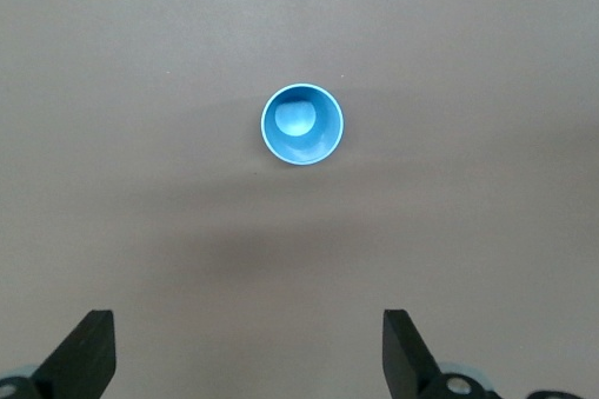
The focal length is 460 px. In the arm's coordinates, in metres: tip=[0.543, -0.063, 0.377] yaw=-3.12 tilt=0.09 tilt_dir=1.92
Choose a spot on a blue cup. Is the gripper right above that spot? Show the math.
Blue cup: at (303, 118)
Where the gripper would land: (261, 145)
Gap right in the picture: about 0.049 m
Gap up in the picture: about 0.032 m
Picture right, in the arm's axes = (cos(yaw), sin(yaw)) = (cos(-3.12), sin(-3.12)) = (-1.000, -0.022)
Picture up, in the arm's axes = (-sin(yaw), cos(yaw)) = (0.022, -1.000)
Move = gap right * picture right + gap up * picture up = 0.049 * (-1.000, -0.022) + 0.032 * (0.022, -1.000) = (-0.048, -0.033) m
Target = tip + move = (0.543, -0.063) + (-0.048, -0.033) = (0.495, -0.096) m
Distance to move = sqrt((-0.048)^2 + (-0.033)^2) = 0.058 m
Lined up (within 0.02 m)? 0.058 >= 0.02, so no
